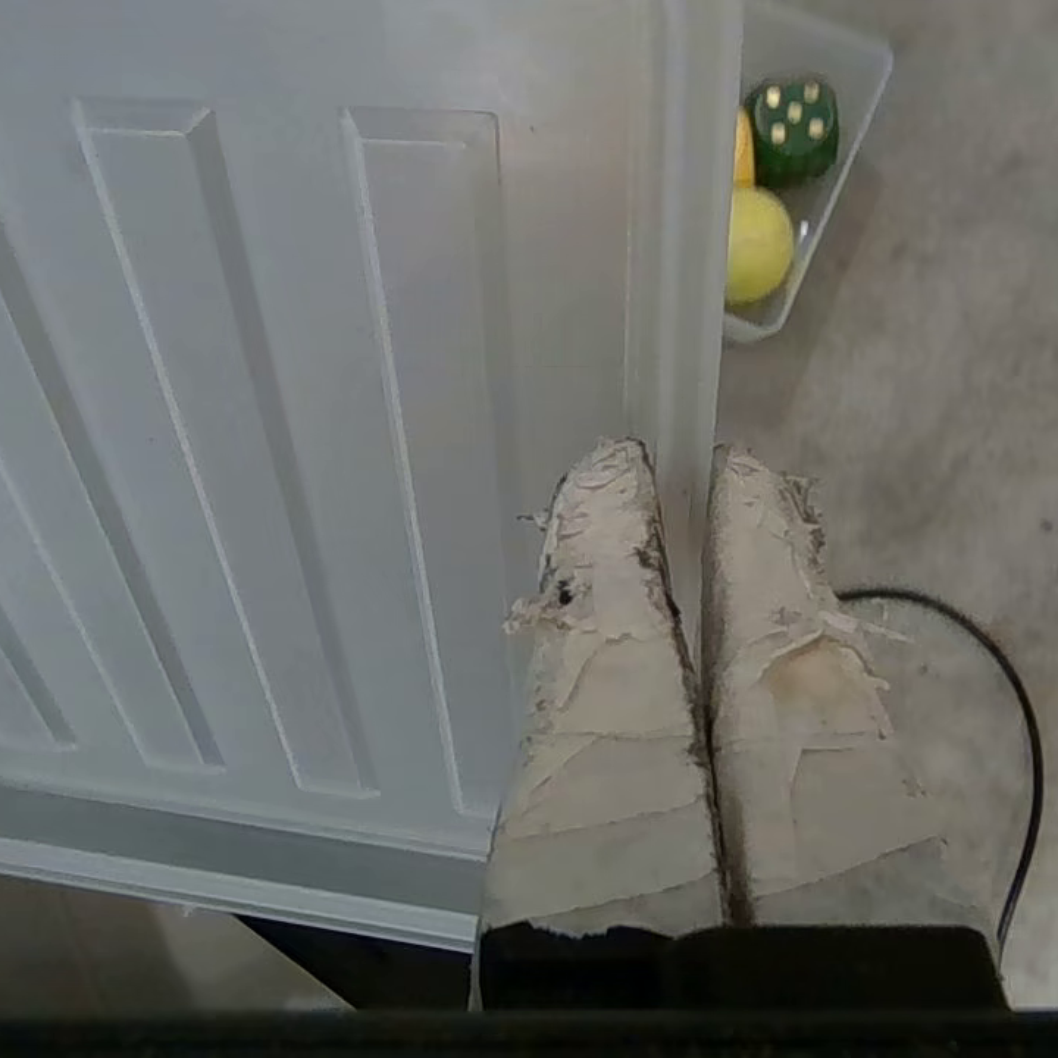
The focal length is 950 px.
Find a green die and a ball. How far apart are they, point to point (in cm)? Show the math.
Green die: at (797, 131), depth ~ 53.5 cm
Ball: at (757, 243), depth ~ 53.0 cm
Gap across the image ~ 7.0 cm
Depth gap = 53.5 - 53.0 = 0.5 cm
Total distance = sqrt(gap across the image**2 + depth gap**2) = sqrt(7.0**2 + 0.5**2) = 7.0 cm
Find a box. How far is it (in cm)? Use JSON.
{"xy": [866, 66], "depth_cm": 51.7}
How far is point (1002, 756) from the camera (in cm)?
55.6
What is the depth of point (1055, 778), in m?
0.55
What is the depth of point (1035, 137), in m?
0.58
